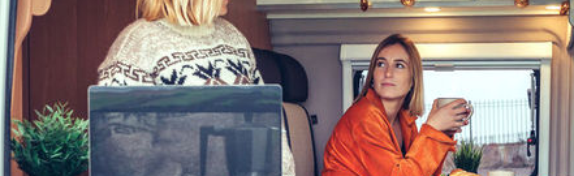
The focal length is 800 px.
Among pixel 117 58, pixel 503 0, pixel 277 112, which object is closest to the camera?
pixel 277 112

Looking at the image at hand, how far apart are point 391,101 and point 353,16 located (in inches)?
48.7

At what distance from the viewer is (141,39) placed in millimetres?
1785

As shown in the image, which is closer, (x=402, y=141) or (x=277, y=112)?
(x=277, y=112)

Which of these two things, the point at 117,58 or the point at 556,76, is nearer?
the point at 117,58

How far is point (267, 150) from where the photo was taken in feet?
4.37

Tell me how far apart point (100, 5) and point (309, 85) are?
1.77 meters

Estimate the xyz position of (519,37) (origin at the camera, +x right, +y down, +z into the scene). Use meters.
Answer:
(1.17, -0.26, 3.95)

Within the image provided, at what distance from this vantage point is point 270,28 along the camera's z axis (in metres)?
4.21

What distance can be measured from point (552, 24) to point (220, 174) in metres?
2.96

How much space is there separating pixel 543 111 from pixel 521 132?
153mm

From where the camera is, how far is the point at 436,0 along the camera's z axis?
3.82 metres

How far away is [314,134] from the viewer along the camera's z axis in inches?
155

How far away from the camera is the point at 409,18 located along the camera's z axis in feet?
13.3

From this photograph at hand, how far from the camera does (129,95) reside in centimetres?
142

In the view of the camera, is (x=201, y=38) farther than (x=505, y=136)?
No

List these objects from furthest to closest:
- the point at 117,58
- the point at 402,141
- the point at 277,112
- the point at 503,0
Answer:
1. the point at 503,0
2. the point at 402,141
3. the point at 117,58
4. the point at 277,112

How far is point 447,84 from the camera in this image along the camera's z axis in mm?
4023

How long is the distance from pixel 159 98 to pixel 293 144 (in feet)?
6.37

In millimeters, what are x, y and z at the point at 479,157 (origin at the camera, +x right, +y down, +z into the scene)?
(826, 296, 3371)

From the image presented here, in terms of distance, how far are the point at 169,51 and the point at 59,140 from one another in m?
0.33

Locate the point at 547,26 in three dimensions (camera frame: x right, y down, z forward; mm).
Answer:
(1306, -309, 3918)

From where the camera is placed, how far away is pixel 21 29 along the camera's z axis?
165 centimetres
